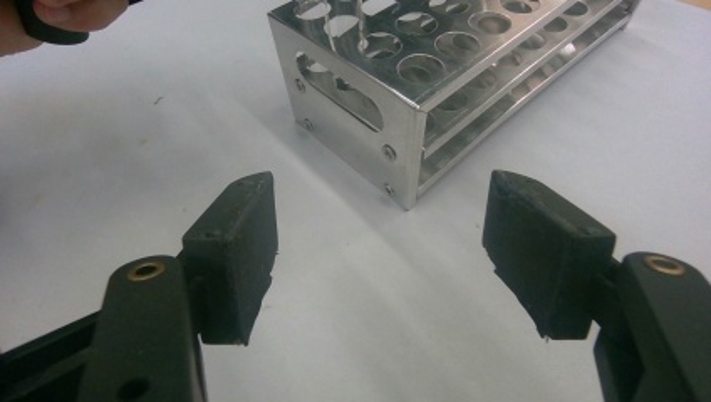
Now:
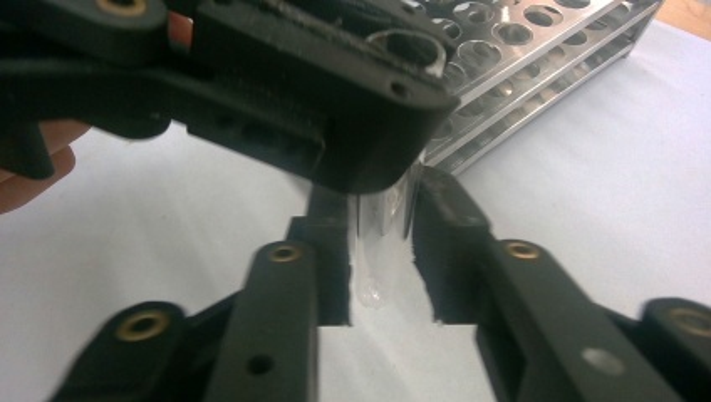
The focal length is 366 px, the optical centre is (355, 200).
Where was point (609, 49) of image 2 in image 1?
[606, 22]
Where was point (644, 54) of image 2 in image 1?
[641, 25]
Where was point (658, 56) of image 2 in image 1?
[654, 26]
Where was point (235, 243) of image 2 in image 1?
hidden
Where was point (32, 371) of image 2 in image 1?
hidden
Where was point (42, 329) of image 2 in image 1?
hidden
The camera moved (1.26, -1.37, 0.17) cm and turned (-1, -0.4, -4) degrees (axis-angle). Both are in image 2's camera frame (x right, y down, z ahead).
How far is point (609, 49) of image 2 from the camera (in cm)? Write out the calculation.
Same point in image 1: (606, 22)
Lens distortion: small
With the camera's turn undone = (606, 22) rotated by (1, 0.4, 4) degrees = (624, 31)
Shift in y = 31 - 49 = -18 px
Pixels from centre = 31 - 200 = -169 px
Depth = (focal length * move down - pixels from centre * move ahead) / shift = (366 * (-1.37) - (-169) * 0.17) / (-18) = (-501.42 - (-28.73)) / (-18) = -472.69 / (-18) = 26.3 cm
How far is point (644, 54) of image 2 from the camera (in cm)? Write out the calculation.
Same point in image 1: (641, 25)
Lens distortion: small
With the camera's turn undone = (641, 25) rotated by (1, 0.4, 4) degrees = (659, 37)
Shift in y = 37 - 54 = -17 px
Pixels from centre = 37 - 200 = -163 px
Depth = (focal length * move down - pixels from centre * move ahead) / shift = (366 * (-1.37) - (-163) * 0.17) / (-17) = (-501.42 - (-27.71)) / (-17) = -473.71 / (-17) = 27.9 cm
